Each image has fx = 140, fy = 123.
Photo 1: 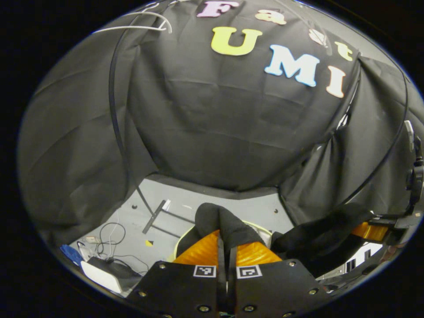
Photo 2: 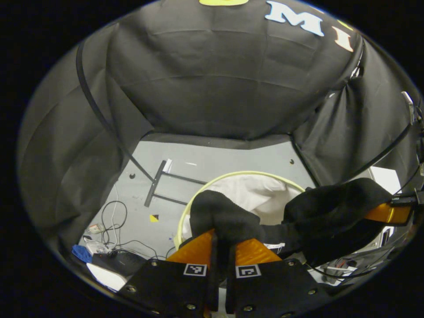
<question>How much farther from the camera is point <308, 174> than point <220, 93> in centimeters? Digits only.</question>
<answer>28.7</answer>
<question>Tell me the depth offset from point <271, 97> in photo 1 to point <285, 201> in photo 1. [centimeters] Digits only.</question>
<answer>48.6</answer>
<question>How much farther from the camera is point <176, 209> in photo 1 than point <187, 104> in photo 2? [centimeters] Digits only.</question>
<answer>26.4</answer>
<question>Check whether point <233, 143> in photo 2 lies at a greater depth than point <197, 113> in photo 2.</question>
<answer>yes</answer>
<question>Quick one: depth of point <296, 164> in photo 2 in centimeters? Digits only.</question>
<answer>101.5</answer>
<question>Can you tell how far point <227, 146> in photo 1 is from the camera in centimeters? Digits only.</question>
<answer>91.4</answer>
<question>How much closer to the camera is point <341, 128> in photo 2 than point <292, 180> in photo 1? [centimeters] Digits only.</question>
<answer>47.5</answer>
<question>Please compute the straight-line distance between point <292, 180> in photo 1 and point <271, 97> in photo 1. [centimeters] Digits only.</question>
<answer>89.4</answer>
